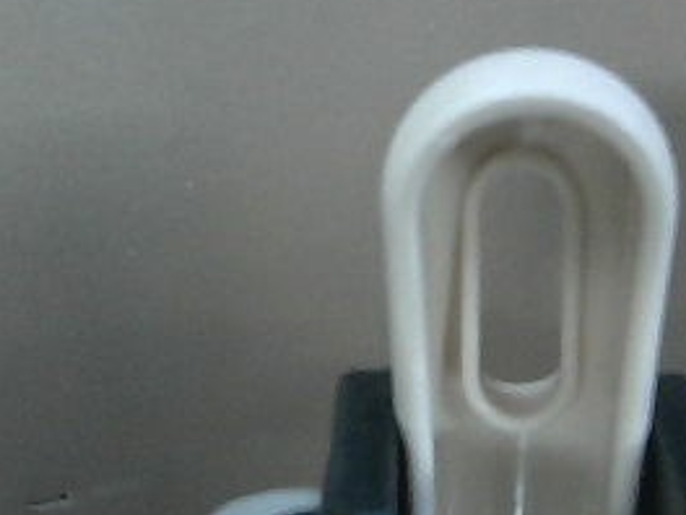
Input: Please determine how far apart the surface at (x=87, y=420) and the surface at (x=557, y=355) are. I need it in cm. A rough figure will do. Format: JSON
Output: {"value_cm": 9}
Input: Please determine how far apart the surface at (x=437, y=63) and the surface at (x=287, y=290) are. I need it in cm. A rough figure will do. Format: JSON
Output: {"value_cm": 5}
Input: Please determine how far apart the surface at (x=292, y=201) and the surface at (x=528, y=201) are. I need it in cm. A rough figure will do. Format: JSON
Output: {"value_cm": 4}
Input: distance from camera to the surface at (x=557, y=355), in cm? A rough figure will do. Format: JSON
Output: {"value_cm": 23}
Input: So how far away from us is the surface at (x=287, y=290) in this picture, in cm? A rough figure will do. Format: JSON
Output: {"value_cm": 23}
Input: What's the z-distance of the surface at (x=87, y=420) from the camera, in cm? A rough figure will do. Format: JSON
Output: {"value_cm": 24}
